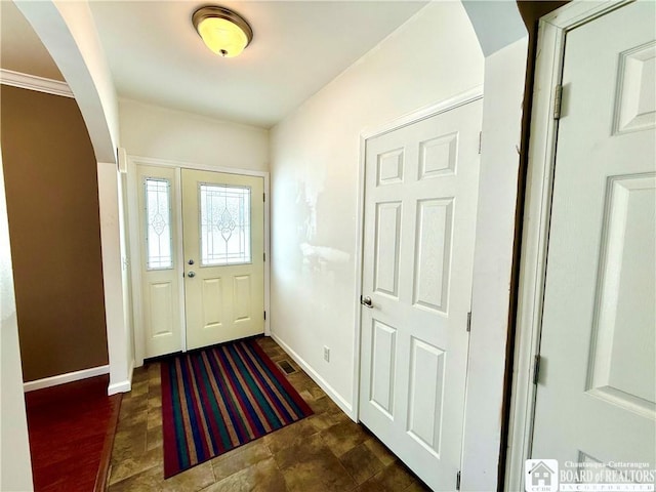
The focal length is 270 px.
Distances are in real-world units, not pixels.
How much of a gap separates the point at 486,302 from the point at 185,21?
1.98m

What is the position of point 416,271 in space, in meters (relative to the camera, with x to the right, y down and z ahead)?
(0.47, 0.13, 1.44)

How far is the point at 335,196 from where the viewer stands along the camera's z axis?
2.04m

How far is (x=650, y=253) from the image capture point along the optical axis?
669 millimetres

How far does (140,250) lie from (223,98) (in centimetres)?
160

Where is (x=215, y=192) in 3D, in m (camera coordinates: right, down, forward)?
(-1.20, -0.58, 2.89)

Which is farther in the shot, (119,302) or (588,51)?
(119,302)

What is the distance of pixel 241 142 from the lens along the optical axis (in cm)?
297

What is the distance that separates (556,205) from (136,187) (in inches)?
118

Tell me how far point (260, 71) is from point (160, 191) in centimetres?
153

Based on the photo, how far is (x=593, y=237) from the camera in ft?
2.45

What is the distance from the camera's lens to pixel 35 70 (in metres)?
1.94

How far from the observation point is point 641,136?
0.67 meters

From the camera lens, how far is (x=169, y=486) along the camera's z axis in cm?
143

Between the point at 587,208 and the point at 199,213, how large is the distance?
2.93 m

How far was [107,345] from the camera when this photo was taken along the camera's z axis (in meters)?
2.46

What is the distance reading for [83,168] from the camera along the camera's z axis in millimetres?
2266

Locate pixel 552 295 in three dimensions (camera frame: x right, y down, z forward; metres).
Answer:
(0.69, 0.15, 0.83)

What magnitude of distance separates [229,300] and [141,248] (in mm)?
1009

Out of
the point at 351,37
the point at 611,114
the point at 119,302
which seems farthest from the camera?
the point at 119,302

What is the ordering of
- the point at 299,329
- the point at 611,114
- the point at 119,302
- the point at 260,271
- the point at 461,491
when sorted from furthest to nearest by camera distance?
the point at 260,271
the point at 299,329
the point at 119,302
the point at 461,491
the point at 611,114

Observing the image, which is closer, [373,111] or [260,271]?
[373,111]

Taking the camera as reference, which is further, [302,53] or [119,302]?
[119,302]
